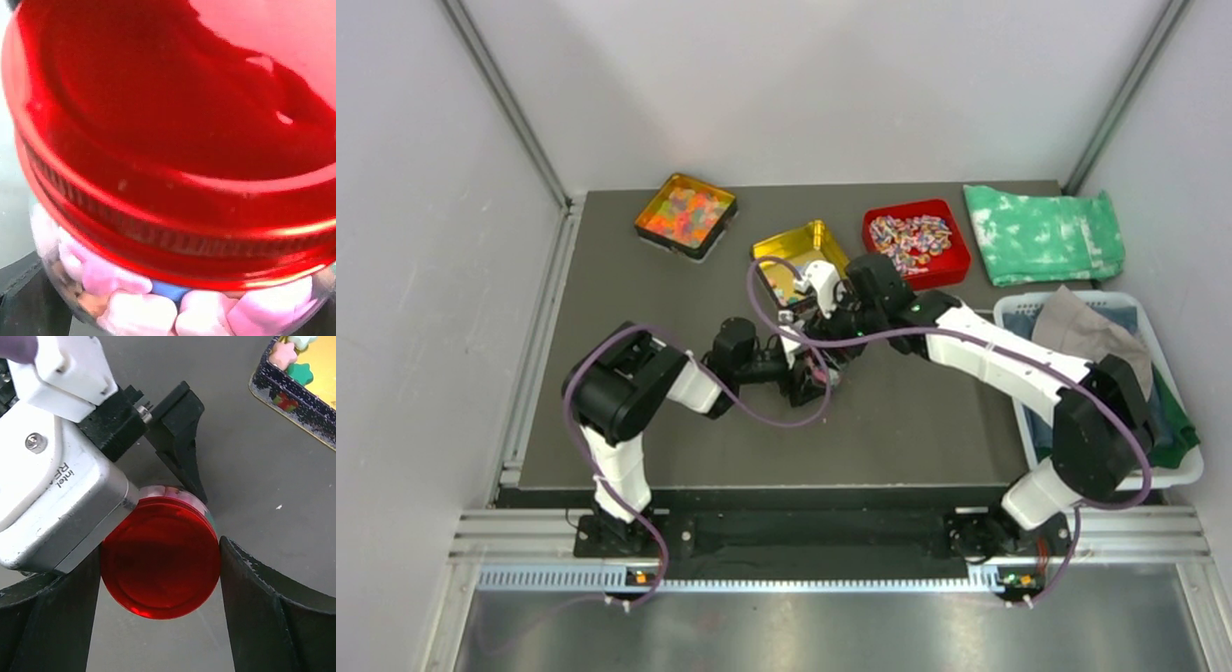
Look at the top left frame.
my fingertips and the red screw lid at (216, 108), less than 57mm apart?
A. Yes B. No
B.

